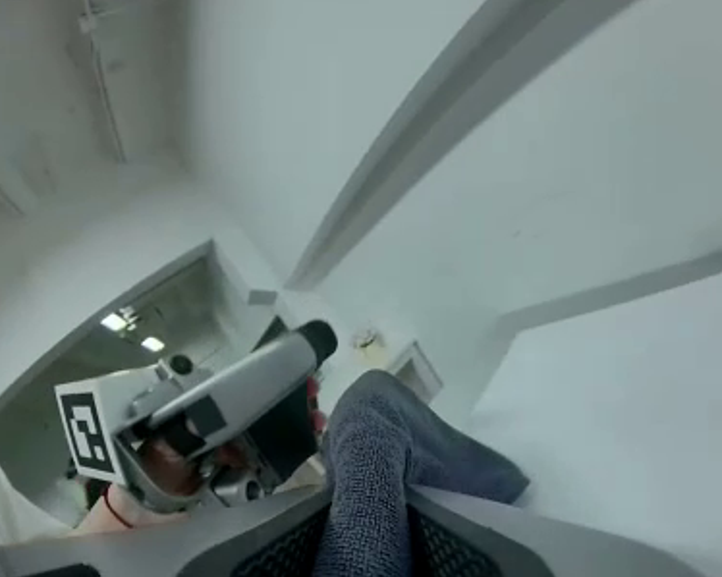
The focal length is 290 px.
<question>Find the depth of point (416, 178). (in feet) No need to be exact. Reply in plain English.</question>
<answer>Estimated at 3 ft.</answer>
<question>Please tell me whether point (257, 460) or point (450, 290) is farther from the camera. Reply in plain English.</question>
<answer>The more distant is point (450, 290).</answer>
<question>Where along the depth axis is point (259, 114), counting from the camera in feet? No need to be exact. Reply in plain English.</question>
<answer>Depth: 4 ft.</answer>
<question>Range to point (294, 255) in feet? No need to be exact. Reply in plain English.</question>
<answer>It's roughly 6 ft from the lens.</answer>
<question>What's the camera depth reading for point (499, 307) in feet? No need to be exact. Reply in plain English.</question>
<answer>It's roughly 3 ft from the lens.</answer>
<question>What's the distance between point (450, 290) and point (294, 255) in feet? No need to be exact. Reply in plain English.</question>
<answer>approx 3 ft</answer>
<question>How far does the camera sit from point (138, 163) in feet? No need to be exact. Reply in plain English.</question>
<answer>I'd estimate 7 ft.</answer>
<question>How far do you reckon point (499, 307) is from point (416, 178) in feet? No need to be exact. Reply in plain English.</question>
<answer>The distance is about 2 ft.</answer>
